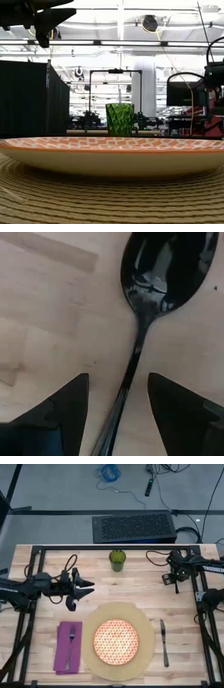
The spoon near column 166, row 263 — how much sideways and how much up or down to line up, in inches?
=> Move 0.7 in right and 2.3 in up to align with the spoon near column 166, row 263.
